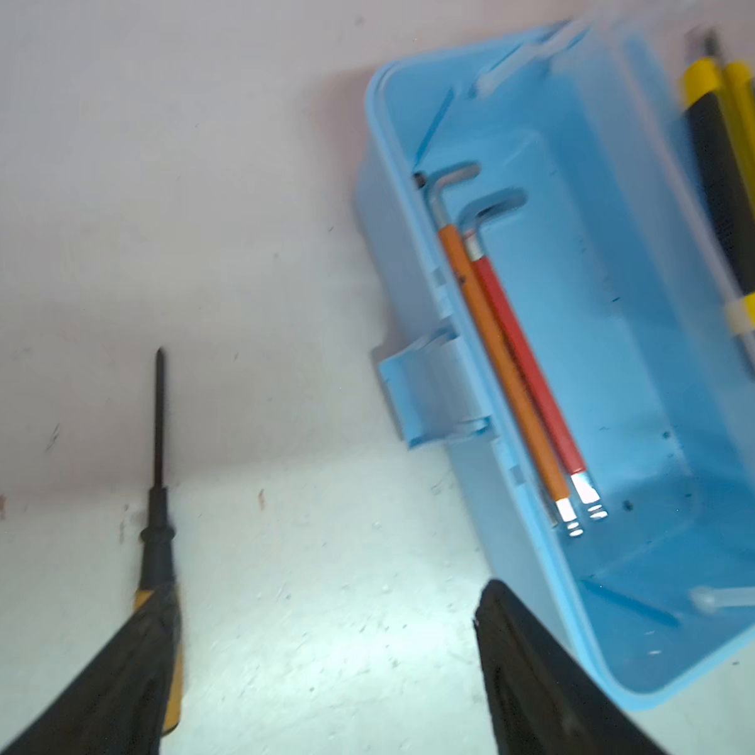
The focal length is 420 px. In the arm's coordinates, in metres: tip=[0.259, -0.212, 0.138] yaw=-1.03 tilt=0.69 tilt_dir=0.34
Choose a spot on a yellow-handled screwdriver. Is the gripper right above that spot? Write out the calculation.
Yellow-handled screwdriver: at (158, 458)
Going straight down, the gripper lands at: (278, 532)
Gap right in the image ≈ -0.061 m
Gap up in the image ≈ 0.035 m
Image right, in the arm's axes = (cos(yaw), sin(yaw)) = (cos(-1.03), sin(-1.03)) = (0.515, -0.857)
Image up, in the arm's axes = (-sin(yaw), cos(yaw)) = (0.857, 0.515)
Move = gap right × image right + gap up × image up = -0.061 × (0.515, -0.857) + 0.035 × (0.857, 0.515) = (-0.001, 0.070) m
Target = tip + move = (0.259, -0.212) + (-0.001, 0.070) = (0.258, -0.142) m
Distance to move = √((-0.001)² + 0.070²) = 0.070 m
Lined up (within 0.02 m)? 0.070 ≥ 0.02, so no
